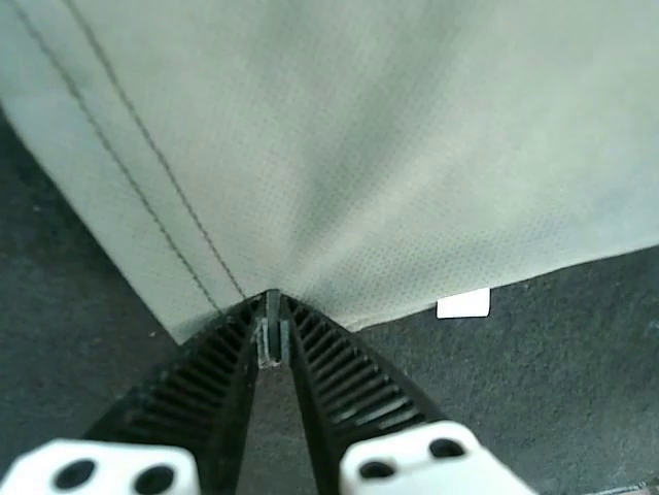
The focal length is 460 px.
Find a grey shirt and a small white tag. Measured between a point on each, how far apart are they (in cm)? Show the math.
Grey shirt: at (351, 155), depth: about 14.3 cm
Small white tag: at (463, 303), depth: about 16.1 cm
Offset across the image: about 6.2 cm
Depth offset = 16.1 - 14.3 = 1.8 cm
Straight-line distance = sqrt(offset across the image^2 + depth offset^2) = sqrt(6.2^2 + 1.8^2) = 6.5 cm
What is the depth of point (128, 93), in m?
0.127
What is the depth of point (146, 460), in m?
0.081
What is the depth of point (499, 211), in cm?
15.7
